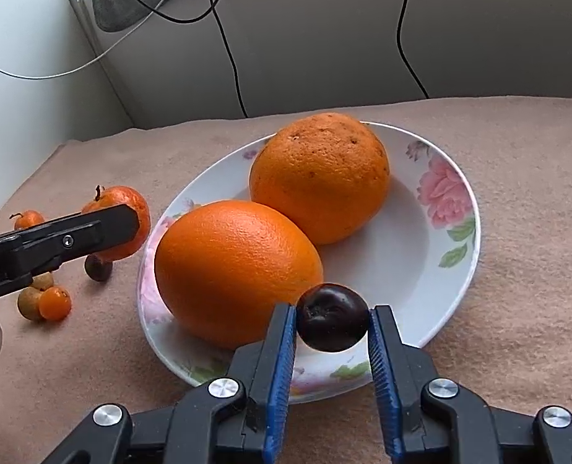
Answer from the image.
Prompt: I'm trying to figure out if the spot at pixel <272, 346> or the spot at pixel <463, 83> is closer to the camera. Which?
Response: the spot at pixel <272, 346>

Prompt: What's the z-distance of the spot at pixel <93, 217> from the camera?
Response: 158 mm

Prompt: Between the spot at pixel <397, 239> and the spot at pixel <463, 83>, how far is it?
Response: 292 mm

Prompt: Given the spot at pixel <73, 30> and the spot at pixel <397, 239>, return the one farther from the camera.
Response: the spot at pixel <73, 30>

